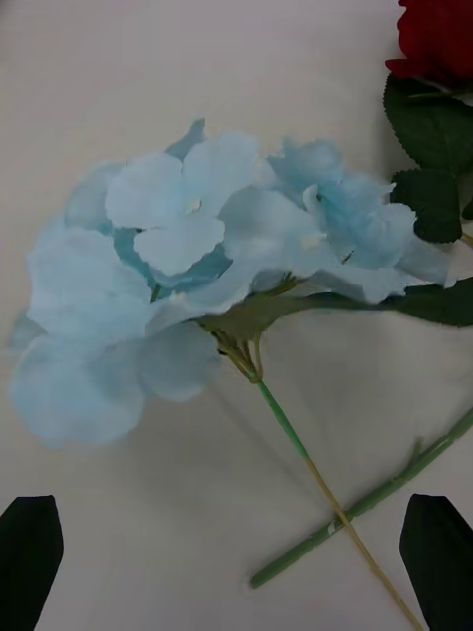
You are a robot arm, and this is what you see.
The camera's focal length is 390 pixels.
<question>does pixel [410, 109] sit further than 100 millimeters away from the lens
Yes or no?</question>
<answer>Yes.</answer>
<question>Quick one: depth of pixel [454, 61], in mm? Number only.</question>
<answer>185</answer>
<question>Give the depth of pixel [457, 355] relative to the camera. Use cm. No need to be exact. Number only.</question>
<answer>20</answer>
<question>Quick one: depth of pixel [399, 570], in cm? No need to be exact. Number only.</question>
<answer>20</answer>
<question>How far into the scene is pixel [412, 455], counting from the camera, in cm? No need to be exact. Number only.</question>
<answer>20</answer>
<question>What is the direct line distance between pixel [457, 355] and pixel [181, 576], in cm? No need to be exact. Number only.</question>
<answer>19</answer>
